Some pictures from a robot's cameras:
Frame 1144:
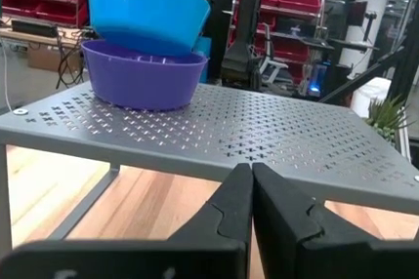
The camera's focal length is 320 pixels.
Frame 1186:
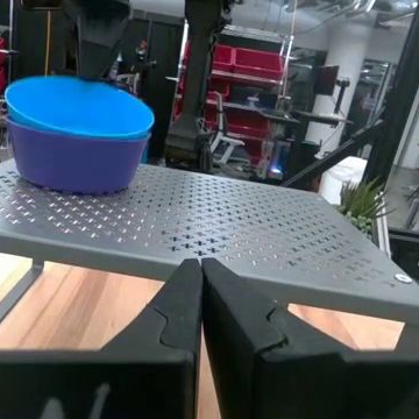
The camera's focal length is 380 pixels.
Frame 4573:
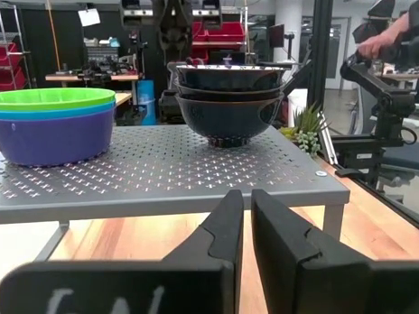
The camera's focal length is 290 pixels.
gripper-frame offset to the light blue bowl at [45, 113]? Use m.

0.155 left, 0.006 up, 0.138 forward

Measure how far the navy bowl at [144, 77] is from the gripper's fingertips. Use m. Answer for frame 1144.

0.177

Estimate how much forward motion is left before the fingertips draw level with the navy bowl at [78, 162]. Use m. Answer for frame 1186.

0.162

